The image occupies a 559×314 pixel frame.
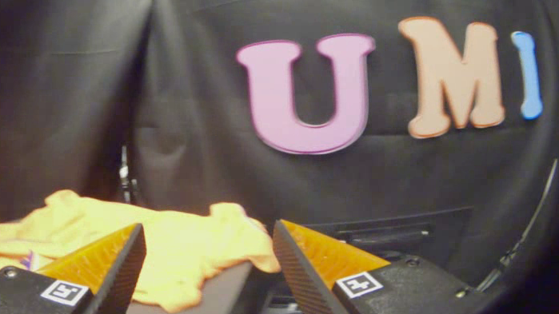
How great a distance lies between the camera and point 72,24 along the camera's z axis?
14.11 inches

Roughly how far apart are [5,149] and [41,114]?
0.117 meters

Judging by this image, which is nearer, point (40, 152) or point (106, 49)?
point (40, 152)

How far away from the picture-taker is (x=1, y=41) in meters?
0.220

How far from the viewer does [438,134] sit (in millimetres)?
521

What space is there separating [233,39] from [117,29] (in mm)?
294

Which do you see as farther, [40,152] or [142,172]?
[142,172]

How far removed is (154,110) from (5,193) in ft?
1.468

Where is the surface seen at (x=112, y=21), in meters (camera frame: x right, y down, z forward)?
(-0.385, -0.366, 0.449)

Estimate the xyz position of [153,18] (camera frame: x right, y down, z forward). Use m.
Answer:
(-0.316, -0.416, 0.536)

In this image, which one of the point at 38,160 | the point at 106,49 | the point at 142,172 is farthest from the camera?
the point at 142,172

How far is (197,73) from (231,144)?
22.3cm

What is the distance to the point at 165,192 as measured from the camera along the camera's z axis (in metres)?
0.651

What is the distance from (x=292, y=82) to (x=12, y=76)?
1.962 feet

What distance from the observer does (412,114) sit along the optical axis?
0.527 metres

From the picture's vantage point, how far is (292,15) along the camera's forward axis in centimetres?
52.1

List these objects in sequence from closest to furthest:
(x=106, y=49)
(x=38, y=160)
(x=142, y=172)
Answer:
(x=38, y=160) < (x=106, y=49) < (x=142, y=172)

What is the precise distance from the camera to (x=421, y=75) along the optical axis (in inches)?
19.33

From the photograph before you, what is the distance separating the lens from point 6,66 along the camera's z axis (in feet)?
0.821

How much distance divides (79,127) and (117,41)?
0.259 m

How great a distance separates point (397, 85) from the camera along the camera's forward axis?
1.698 feet

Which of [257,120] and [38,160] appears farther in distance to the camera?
[257,120]

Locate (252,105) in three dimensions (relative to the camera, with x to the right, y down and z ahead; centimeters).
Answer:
(-6.2, -13.9, 60.3)
